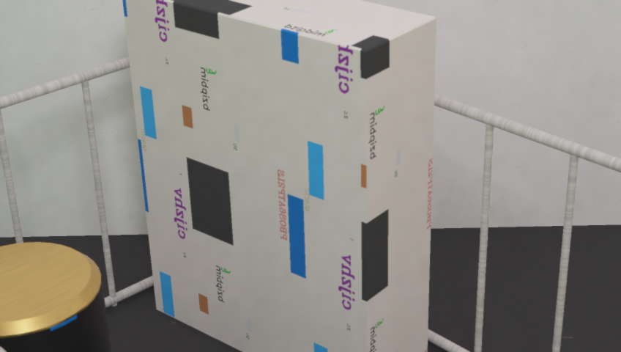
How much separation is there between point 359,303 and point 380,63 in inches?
4.89

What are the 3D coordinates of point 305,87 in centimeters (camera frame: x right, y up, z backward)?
(-0.2, 4.1, -50.1)

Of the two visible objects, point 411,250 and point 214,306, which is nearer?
point 411,250

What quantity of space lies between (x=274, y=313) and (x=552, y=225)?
0.240 metres

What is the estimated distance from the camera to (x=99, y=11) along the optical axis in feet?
2.169

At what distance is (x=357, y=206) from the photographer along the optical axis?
0.508 metres

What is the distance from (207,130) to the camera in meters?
0.557

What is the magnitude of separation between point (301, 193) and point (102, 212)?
0.152 metres

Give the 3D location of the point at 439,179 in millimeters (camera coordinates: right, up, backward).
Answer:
(86, -2, -713)

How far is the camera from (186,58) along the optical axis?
54.7cm

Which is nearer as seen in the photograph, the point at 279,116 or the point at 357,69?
the point at 357,69

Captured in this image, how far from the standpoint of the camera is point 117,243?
0.723 m

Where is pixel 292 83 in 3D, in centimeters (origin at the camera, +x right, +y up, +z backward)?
(-0.8, 4.3, -50.5)

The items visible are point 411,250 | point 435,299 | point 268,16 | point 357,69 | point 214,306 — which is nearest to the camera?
point 357,69

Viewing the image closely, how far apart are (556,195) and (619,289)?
86 mm

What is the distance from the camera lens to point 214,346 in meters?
0.617

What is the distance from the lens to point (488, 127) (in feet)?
1.723

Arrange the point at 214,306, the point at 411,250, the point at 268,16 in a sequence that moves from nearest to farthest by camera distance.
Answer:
1. the point at 268,16
2. the point at 411,250
3. the point at 214,306

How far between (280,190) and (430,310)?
154 mm

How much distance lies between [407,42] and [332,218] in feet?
0.305

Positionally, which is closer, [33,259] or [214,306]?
[33,259]

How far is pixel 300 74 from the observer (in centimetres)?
49.9

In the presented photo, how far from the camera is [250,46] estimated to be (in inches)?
20.23
